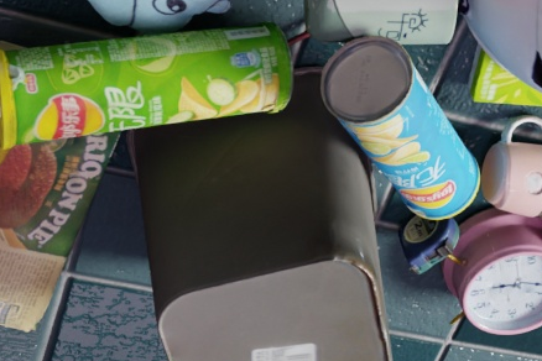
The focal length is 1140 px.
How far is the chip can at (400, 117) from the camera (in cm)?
88.4
